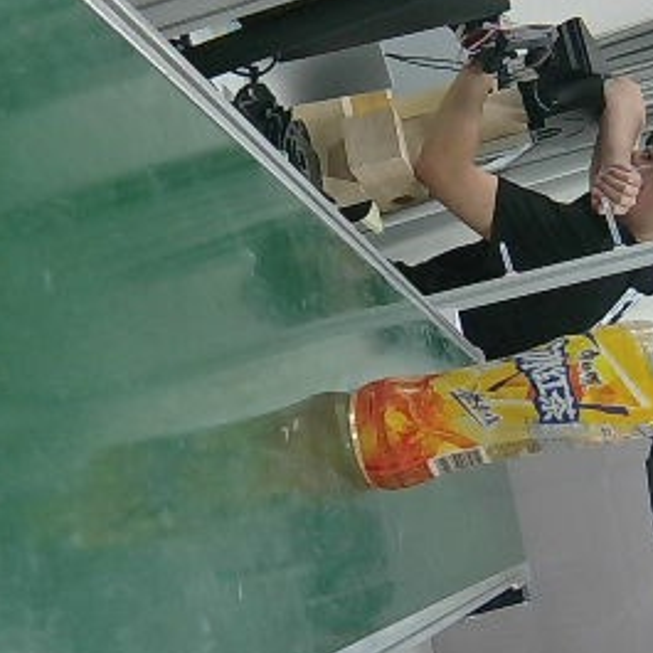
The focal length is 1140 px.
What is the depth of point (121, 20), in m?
0.425
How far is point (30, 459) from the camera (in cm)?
29.0
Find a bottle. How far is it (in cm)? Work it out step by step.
Location: (617, 380)
Edges: (534, 348), (553, 442)
Size in pixels = √((553 − 534)² + (442 − 348)²) = 96 px
Actual size ≈ 6.0 cm
Depth = focal length × actual size ÷ size in pixels = 1140 × 6.0 ÷ 96 = 71.2 cm
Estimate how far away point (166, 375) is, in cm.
39.6
